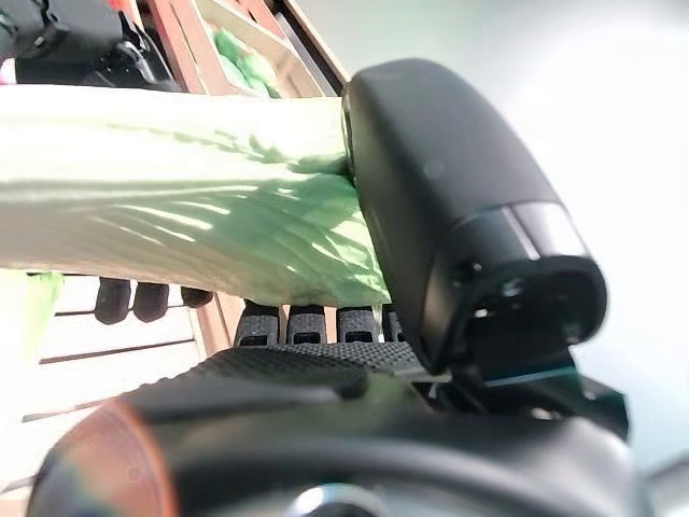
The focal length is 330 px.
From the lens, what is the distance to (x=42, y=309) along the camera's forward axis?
1.535ft

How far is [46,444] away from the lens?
38.7 centimetres

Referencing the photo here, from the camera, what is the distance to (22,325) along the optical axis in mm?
444

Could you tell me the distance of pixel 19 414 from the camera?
387 millimetres

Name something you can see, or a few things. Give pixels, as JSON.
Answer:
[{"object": "leaves", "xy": [160, 183]}]

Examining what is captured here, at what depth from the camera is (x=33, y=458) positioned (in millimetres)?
371

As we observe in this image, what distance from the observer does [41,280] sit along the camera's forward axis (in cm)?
49.2

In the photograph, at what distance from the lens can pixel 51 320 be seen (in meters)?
0.471
